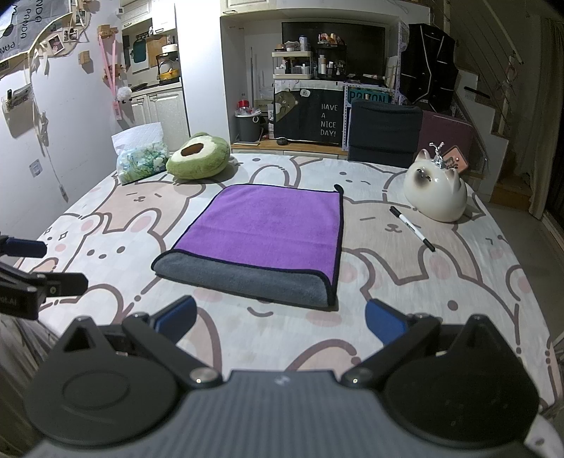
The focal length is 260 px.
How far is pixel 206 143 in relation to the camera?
2.102 ft

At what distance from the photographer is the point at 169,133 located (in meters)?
2.347

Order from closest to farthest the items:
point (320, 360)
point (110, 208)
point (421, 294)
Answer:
point (320, 360) < point (421, 294) < point (110, 208)

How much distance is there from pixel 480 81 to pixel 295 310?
7.577 ft

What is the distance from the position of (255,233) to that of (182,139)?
7.703ft

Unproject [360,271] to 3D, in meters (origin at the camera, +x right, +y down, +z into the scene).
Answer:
(0.124, 0.050, 0.402)

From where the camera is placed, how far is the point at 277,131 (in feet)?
7.297

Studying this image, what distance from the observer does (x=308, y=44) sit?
173.0 centimetres

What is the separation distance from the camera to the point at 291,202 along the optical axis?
0.555m

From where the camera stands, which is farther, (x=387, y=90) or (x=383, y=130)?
(x=387, y=90)

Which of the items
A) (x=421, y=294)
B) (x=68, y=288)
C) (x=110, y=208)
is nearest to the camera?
(x=68, y=288)

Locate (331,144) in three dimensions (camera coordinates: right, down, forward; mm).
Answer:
(430, -829, 2164)

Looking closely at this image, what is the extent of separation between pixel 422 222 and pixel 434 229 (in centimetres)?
3.3

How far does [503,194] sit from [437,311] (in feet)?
8.376

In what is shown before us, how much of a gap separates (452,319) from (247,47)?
8.820 ft

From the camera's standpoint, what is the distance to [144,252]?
0.449m

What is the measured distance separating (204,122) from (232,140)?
32.3 centimetres

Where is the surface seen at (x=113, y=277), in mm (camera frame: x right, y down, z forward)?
(-301, 68, 397)

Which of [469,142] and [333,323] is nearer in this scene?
[333,323]

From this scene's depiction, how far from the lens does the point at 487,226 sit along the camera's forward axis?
481mm

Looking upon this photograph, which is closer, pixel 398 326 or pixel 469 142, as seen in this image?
pixel 398 326

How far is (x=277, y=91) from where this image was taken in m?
1.988

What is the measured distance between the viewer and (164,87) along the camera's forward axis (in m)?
2.016
